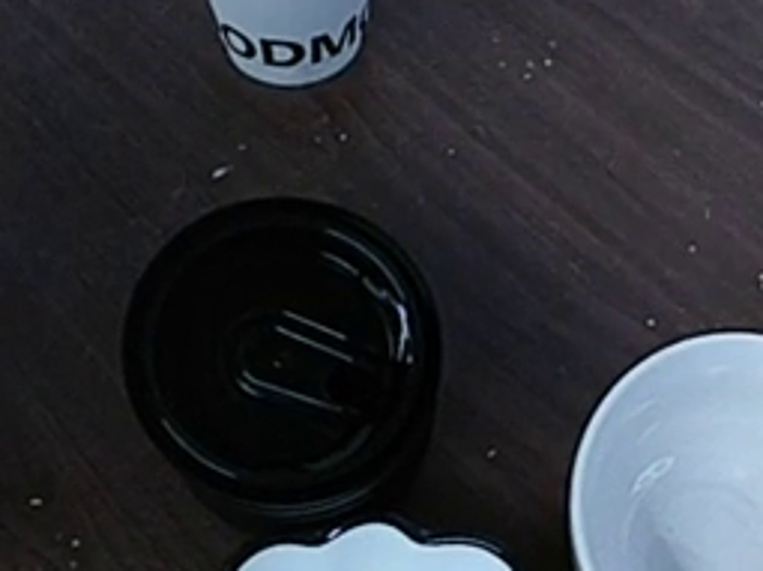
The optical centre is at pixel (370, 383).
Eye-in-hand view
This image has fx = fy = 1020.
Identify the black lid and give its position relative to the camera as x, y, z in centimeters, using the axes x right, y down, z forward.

(-2.7, -1.5, 29.8)

